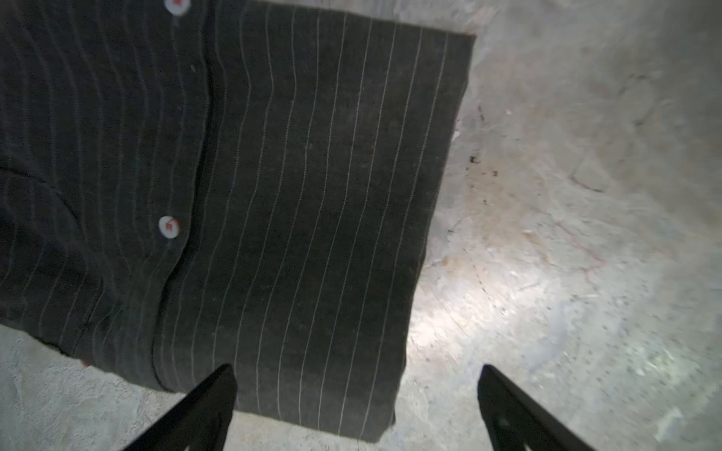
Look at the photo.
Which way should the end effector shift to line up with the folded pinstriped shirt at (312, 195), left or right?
Should be left.
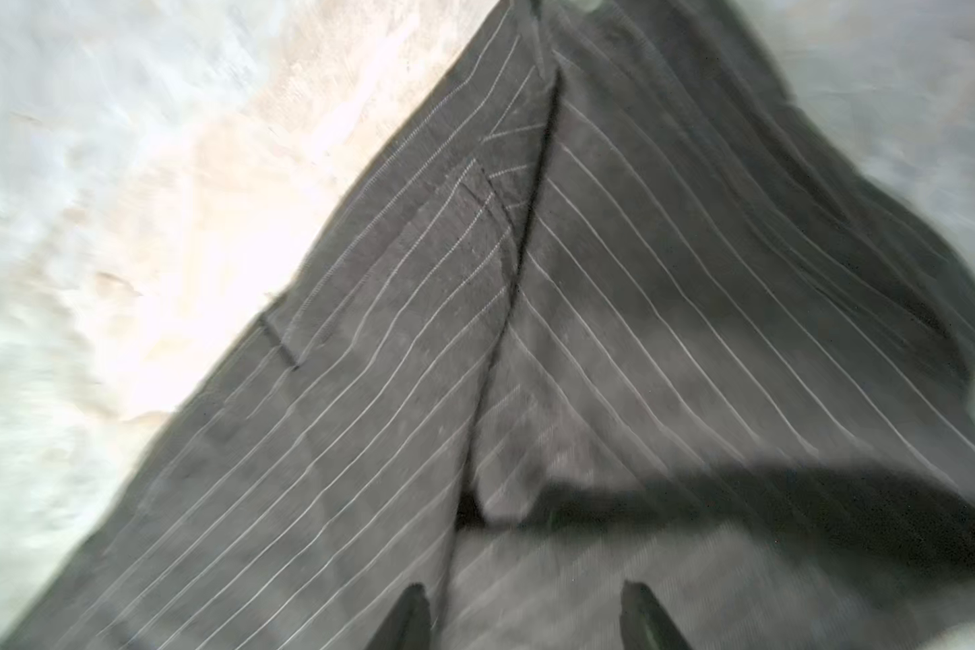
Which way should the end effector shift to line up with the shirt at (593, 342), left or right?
Should be right.
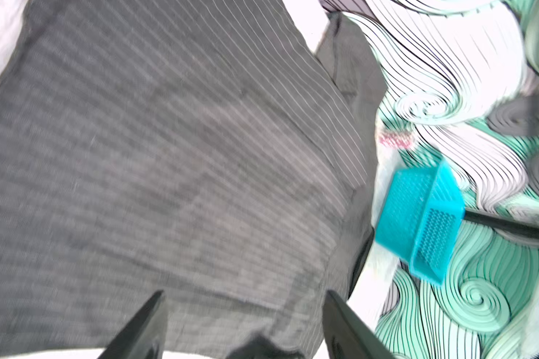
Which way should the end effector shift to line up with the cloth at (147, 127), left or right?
Should be left.
